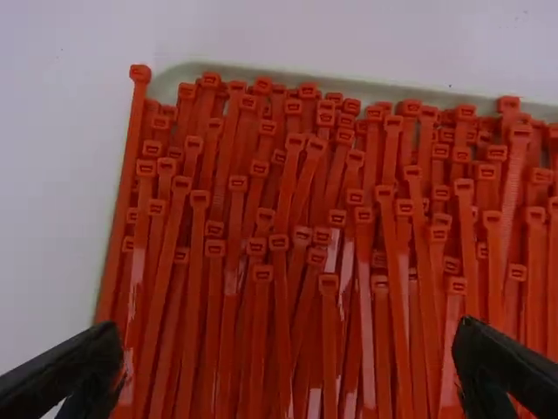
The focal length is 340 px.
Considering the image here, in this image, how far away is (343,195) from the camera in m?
0.17

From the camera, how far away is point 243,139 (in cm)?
17.2

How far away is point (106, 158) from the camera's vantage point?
6.95 inches

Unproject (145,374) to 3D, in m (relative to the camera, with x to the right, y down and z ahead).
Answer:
(-0.064, 0.073, 0.153)

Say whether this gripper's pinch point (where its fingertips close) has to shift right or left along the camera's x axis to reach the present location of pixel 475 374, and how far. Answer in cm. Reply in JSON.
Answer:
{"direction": "right", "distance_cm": 4.6}

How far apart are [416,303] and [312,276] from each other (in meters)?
0.05

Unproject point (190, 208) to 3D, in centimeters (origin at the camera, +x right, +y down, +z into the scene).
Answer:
(-4.7, -0.2, 16.7)

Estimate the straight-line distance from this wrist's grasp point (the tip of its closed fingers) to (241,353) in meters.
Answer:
0.07

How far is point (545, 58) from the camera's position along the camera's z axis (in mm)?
193

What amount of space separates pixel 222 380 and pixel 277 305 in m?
0.04

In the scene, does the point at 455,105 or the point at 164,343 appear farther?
the point at 455,105

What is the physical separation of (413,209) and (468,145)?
0.164 ft

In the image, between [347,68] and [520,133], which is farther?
[347,68]

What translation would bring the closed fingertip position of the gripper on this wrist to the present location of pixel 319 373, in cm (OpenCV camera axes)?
(1.5, 3.9, 6.0)

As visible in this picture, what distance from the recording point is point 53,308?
0.16m

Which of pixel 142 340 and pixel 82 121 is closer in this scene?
pixel 142 340

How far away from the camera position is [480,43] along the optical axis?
194mm

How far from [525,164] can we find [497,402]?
0.439ft

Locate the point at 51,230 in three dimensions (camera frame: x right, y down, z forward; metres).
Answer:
(-0.119, 0.009, 0.170)

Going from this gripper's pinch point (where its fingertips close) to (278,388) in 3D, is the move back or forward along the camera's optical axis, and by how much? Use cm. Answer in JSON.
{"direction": "forward", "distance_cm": 5.9}

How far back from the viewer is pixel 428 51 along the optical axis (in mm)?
192

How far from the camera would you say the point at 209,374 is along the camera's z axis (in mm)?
154

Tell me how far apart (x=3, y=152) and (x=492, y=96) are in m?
0.26

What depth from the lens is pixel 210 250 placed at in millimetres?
160
